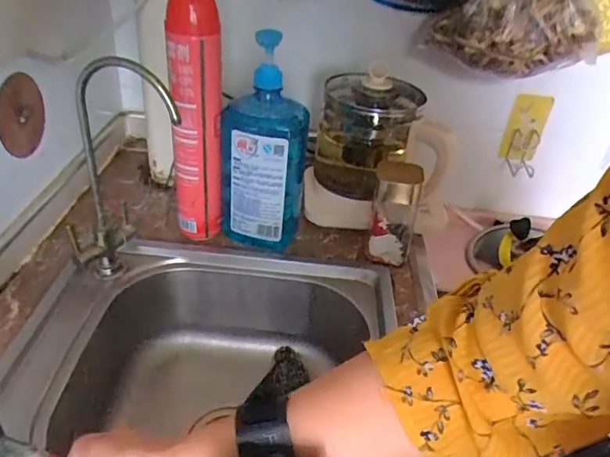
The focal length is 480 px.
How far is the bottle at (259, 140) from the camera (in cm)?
63.9
